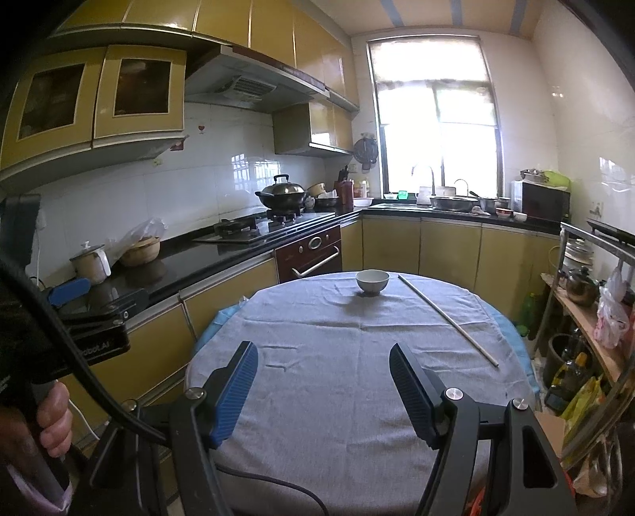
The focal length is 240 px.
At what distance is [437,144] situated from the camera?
173.5 centimetres

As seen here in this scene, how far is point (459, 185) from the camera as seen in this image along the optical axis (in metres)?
1.76

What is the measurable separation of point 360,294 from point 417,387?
2.387 ft

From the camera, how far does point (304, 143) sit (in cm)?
147.6

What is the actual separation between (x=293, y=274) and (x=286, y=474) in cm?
84.5

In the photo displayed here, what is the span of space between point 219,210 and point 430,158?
1782mm

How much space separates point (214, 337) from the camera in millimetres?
604

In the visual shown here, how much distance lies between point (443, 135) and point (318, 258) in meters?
1.65

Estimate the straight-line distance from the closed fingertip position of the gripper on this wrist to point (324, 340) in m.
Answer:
0.47

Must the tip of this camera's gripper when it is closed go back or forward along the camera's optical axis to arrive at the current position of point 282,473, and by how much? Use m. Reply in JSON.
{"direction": "forward", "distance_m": 0.141}

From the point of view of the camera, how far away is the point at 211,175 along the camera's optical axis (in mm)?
1196

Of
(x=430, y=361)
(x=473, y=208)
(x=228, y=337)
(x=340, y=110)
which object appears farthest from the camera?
(x=340, y=110)

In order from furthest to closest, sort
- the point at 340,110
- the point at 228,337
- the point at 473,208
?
1. the point at 340,110
2. the point at 473,208
3. the point at 228,337

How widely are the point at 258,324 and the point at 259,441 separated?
38.3cm

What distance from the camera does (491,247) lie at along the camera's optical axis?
1.30m

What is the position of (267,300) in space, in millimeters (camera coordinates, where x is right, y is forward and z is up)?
(-183, 811, -69)

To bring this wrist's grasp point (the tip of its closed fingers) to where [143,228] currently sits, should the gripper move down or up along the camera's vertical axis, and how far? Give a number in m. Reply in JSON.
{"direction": "up", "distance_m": 0.236}

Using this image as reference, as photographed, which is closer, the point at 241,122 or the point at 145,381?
the point at 145,381

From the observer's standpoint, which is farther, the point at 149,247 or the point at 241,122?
the point at 241,122

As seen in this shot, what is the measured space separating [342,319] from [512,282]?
1387 millimetres

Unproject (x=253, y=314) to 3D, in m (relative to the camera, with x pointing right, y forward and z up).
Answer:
(-0.209, 0.722, -0.107)

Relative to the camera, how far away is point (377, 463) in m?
0.28

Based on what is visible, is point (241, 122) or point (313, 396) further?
point (241, 122)

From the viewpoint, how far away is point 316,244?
1.19 meters

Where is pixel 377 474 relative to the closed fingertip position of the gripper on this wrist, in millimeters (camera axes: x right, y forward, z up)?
(78, 128, -240)

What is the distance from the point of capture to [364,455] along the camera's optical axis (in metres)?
0.29

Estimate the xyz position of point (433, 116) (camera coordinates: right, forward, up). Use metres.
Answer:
(0.994, 1.628, 1.447)
